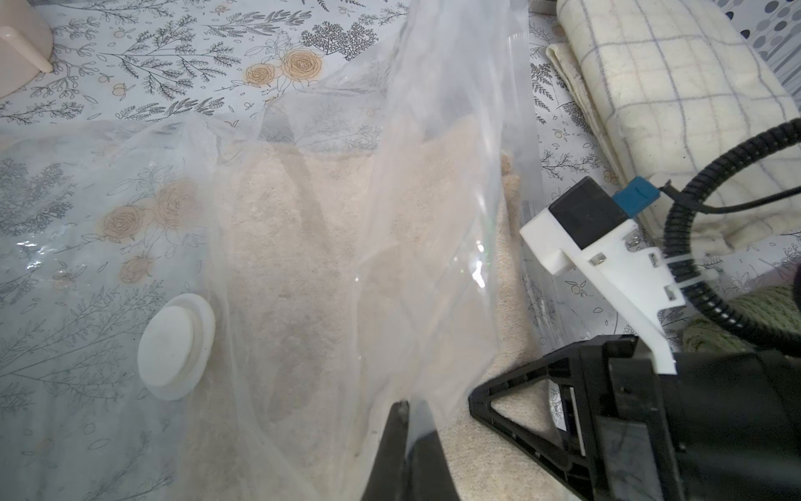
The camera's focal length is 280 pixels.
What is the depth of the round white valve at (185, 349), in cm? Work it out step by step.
Real size ≈ 4.4 cm
Edge pixels: (143, 333), (209, 358)
Size in the image = √((209 − 143)² + (358 − 333)²) = 71 px
Depth = focal length × real size / size in the image = 280 × 4.4 / 71 = 17.4 cm
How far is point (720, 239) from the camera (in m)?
0.259
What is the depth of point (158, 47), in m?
0.275
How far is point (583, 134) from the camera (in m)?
0.305
